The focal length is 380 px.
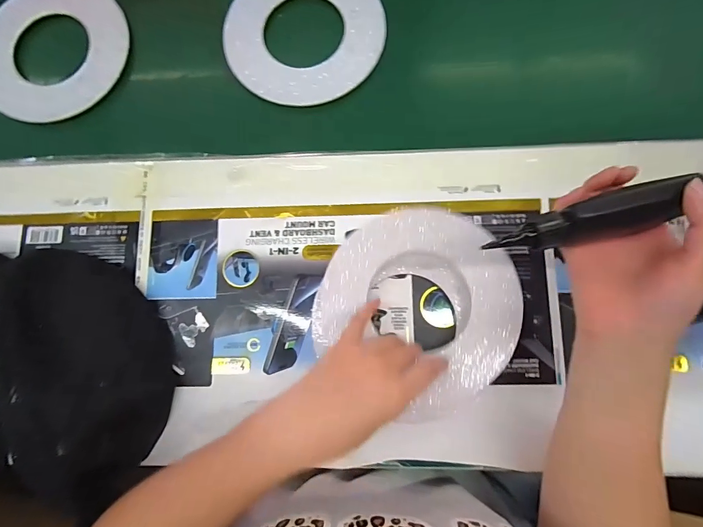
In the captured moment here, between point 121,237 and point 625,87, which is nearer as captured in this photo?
point 121,237

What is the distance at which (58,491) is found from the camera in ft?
1.083

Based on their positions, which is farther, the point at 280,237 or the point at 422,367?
the point at 280,237

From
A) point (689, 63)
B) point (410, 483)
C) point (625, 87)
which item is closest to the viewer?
point (410, 483)

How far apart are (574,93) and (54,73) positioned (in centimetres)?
104.3

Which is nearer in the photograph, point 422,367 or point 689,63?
point 422,367

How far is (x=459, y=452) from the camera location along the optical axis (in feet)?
1.262

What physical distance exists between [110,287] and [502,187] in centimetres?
43.9

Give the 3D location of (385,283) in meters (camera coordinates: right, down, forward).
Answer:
(0.037, 0.022, 0.414)

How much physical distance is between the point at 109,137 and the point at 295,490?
18.46 inches

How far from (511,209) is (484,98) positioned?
75.2 cm

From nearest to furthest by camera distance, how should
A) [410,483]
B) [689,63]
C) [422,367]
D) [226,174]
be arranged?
[422,367]
[410,483]
[226,174]
[689,63]

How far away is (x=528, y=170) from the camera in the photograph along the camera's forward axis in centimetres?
42.7

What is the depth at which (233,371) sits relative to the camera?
41.1 cm

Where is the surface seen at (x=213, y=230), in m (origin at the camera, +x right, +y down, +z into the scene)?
(-0.158, -0.037, 0.437)

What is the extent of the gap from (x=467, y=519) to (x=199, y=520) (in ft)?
0.671

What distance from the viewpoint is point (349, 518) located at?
285mm

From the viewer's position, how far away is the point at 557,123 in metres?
0.974

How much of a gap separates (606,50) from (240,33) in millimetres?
830

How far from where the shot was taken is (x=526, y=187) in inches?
16.46

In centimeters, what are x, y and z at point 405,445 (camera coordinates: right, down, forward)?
(5.4, 18.2, 38.3)

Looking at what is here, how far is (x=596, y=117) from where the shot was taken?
91.6 centimetres

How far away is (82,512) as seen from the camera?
348 millimetres
